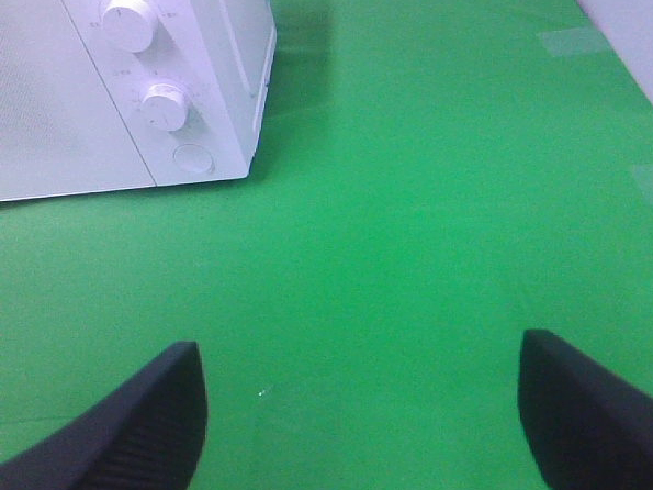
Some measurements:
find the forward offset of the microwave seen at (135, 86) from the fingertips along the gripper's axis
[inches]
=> 14.6 in
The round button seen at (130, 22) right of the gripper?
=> No
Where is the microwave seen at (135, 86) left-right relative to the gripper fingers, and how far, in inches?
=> Left by 6.7 in
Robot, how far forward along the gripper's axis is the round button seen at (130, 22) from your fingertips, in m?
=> 0.329 m
